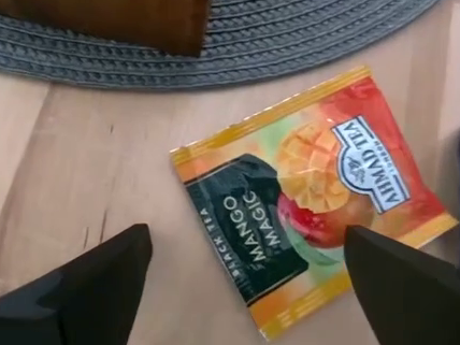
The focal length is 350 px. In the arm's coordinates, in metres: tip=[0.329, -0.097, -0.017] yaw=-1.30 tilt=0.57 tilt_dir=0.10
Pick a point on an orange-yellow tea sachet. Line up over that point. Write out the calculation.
Orange-yellow tea sachet: pixel (305, 172)
Going straight down, the gripper lands at: (248, 243)
Error right in the image ≈ 0.016 m
Error up in the image ≈ 0.020 m
Image right, in the arm's axes = (cos(yaw), sin(yaw)) = (cos(-1.30), sin(-1.30)) = (0.267, -0.964)
Image up, in the arm's axes = (-sin(yaw), cos(yaw)) = (0.964, 0.267)
Move = error right × image right + error up × image up = 0.016 × (0.267, -0.964) + 0.020 × (0.964, 0.267) = (0.024, -0.010) m
Goal = tip + move = (0.329, -0.097) + (0.024, -0.010) = (0.353, -0.107) m
Distance to move = √(0.024² + (-0.010)²) = 0.026 m
Lined up before the move (within 0.02 m)? 0.026 ≥ 0.02, so no
